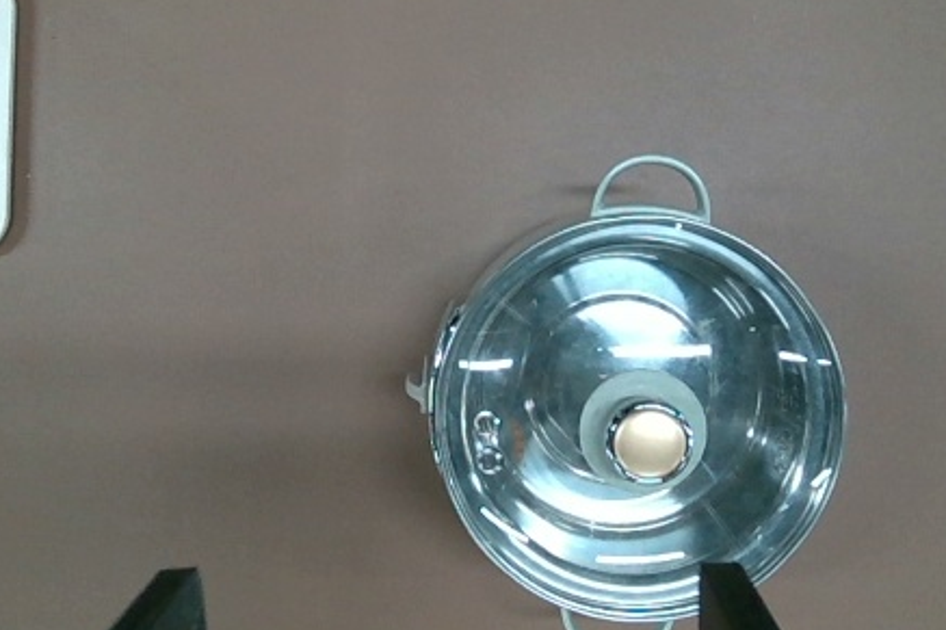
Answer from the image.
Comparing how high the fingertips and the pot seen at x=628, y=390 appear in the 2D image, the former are lower.
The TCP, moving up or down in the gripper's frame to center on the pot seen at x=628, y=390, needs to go 1.5 inches down.
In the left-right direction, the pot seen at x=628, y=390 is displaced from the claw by 3.1 inches to the right.
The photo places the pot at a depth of 17.9 inches.
